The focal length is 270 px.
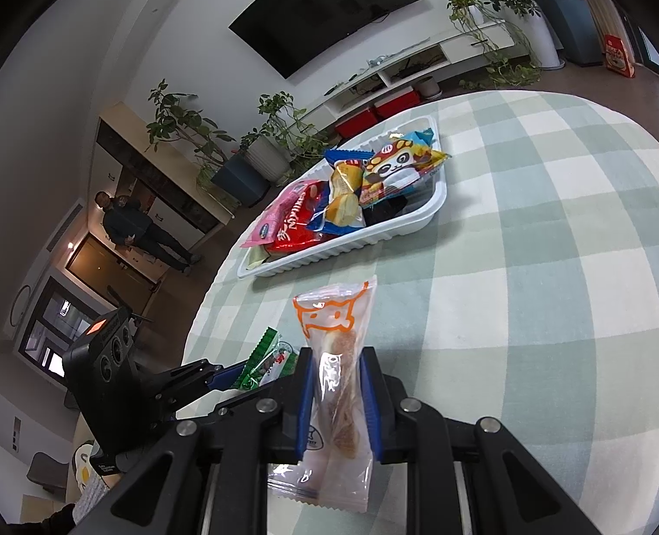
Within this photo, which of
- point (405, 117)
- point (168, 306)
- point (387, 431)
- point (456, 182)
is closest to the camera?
point (387, 431)

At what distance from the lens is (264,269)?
292 millimetres

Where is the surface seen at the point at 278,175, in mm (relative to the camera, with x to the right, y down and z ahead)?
(-474, -868, 2355)

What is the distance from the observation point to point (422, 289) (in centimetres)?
17.6

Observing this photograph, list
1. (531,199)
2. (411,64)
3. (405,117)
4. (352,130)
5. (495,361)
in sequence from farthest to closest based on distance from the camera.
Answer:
(352,130) > (411,64) > (405,117) > (531,199) > (495,361)

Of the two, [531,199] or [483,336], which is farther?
[531,199]

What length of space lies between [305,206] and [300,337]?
133 mm

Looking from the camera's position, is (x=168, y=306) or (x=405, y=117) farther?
(x=168, y=306)

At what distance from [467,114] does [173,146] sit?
10.511ft

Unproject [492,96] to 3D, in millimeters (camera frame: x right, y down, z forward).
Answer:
(230, -253, 270)

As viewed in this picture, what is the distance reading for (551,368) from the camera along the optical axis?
9.0 cm

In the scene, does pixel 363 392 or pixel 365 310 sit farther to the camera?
pixel 365 310

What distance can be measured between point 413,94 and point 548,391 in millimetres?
2069

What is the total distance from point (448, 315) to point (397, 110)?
80.91 inches

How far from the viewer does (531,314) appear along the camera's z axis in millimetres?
114

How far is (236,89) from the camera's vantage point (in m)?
1.963

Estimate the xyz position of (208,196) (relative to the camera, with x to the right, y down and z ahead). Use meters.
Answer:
(-1.416, -0.860, 2.827)

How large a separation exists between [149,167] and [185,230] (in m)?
1.108

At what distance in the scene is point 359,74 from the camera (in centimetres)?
157.3

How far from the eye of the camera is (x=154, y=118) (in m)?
2.255

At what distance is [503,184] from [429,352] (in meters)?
0.151

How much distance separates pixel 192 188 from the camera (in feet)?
8.866

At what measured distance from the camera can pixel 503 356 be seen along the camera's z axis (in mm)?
112
